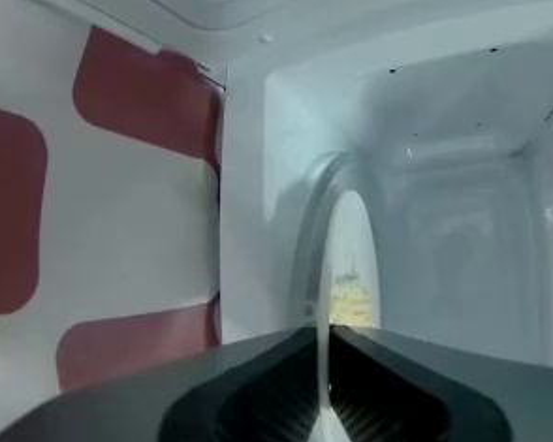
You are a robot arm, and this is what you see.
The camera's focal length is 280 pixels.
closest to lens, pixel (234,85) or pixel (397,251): Pixel (234,85).
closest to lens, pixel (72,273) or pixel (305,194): Pixel (72,273).
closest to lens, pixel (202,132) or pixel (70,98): Pixel (70,98).
